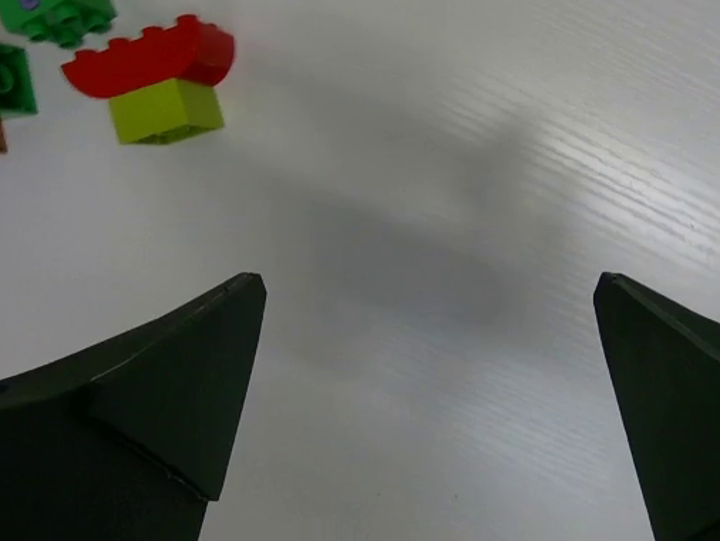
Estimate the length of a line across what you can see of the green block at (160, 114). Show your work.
Real span ≈ 4.2 cm
Edges: (115, 128), (216, 97)
Span in the image = √((216 - 115)² + (128 - 97)²) = 106 px
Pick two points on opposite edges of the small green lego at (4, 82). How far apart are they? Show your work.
Real span ≈ 3.4 cm
Edges: (4, 44), (4, 116)
Span in the image = 116 - 44 = 72 px
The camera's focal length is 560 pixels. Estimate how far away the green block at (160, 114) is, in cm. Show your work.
Depth = focal length × real span / span in the image = 560 × 4.2 / 106 = 22.2 cm
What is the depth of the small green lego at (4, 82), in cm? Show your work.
Depth = focal length × real span / span in the image = 560 × 3.4 / 72 = 26.4 cm
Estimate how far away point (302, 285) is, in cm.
25.5
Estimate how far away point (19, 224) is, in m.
0.269
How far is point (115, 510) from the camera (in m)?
0.080
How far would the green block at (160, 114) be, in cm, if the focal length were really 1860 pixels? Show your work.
Depth = focal length × real span / span in the image = 1860 × 4.2 / 106 = 73.7 cm
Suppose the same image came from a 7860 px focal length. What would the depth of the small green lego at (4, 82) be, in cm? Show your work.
Depth = focal length × real span / span in the image = 7860 × 3.4 / 72 = 371.2 cm
